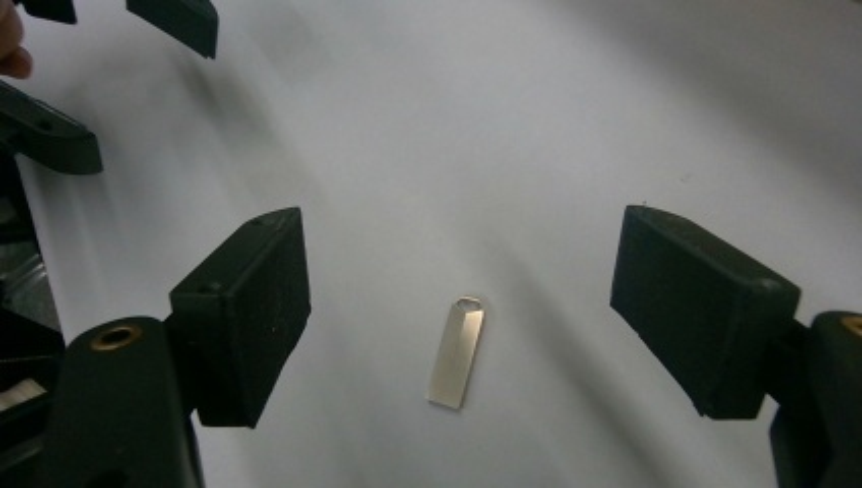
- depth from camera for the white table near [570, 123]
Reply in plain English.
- Around 179 mm.
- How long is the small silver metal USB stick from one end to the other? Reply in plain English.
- I make the small silver metal USB stick about 39 mm.
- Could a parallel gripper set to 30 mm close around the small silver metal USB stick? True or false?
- true
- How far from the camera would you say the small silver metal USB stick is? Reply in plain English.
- Approximately 156 mm.
